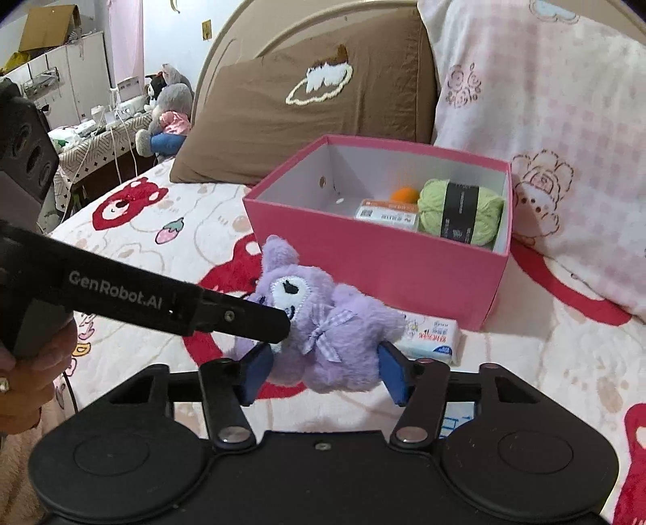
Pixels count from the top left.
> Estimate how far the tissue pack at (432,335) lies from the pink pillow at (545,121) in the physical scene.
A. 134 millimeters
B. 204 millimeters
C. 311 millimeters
C.
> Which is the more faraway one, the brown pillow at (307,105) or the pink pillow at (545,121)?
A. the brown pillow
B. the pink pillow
A.
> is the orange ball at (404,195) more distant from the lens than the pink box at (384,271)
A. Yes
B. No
A.
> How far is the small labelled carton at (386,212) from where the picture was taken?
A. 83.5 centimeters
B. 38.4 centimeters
B.
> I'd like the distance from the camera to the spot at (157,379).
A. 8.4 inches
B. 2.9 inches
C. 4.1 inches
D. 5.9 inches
B.
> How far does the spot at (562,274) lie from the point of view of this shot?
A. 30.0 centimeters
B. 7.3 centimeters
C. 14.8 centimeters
A.
